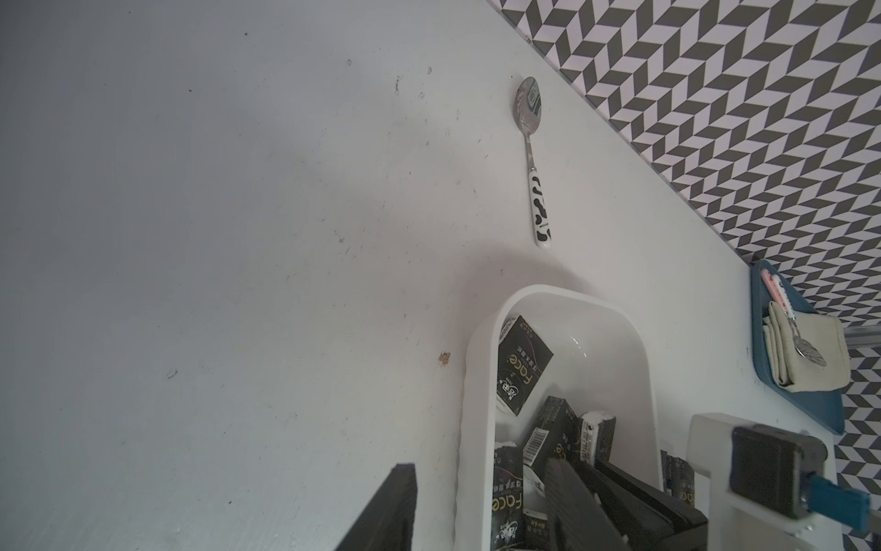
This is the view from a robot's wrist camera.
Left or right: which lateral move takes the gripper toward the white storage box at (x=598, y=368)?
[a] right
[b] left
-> a
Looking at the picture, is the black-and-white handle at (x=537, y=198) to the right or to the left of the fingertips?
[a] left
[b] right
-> b
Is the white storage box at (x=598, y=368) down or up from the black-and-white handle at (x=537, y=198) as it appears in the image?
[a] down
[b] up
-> a
